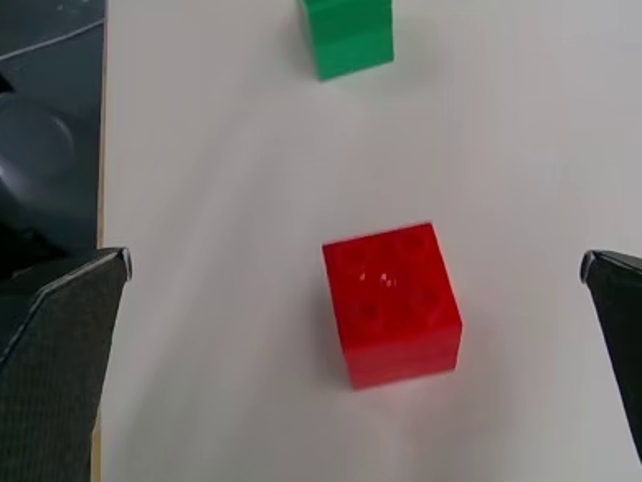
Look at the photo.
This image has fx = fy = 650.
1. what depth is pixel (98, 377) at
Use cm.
Roughly 9.1 cm
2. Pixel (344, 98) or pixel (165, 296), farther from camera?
Pixel (344, 98)
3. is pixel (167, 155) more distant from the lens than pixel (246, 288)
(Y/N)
Y
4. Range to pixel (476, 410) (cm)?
Roughly 18.0 cm
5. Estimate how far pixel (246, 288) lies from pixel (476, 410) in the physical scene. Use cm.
Roughly 7.8 cm
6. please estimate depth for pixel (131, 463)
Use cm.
Roughly 18.6 cm
